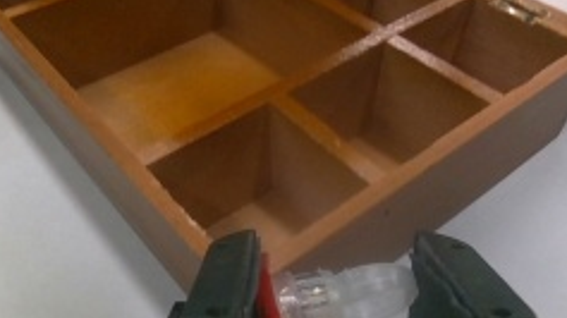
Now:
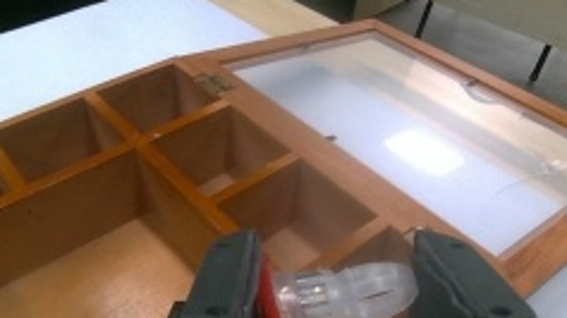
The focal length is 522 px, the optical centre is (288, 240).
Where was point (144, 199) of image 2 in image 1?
[221, 11]
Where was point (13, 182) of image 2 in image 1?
out of view
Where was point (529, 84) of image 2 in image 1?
hidden
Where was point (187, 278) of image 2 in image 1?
[269, 74]
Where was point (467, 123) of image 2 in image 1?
out of view
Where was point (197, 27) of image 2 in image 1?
out of view
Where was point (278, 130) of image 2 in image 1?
out of view
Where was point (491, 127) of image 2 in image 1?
out of view
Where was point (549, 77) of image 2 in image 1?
out of view
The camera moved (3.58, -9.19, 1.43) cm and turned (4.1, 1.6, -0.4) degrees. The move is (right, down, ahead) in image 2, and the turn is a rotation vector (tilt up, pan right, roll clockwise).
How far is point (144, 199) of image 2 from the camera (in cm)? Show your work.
Same point in image 1: (221, 11)
Lens distortion: small
Corrected for the turn = (221, 11) rotated by (-4.1, -1.6, 0.4) degrees = (210, 53)
Parallax in y = 53 − 199 = -146 px
Pixels from centre = 53 − 240 = -187 px
Depth = (focal length × move down − pixels from centre × move ahead) / parallax = (522 × (-9.19) − (-187) × 1.43) / (-146) = (-4797.18 − (-267.41)) / (-146) = -4529.77 / (-146) = 31.0 cm
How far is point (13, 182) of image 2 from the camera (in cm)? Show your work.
Same point in image 1: out of view, so can't triangulate
Depth ≈ 25.8 cm
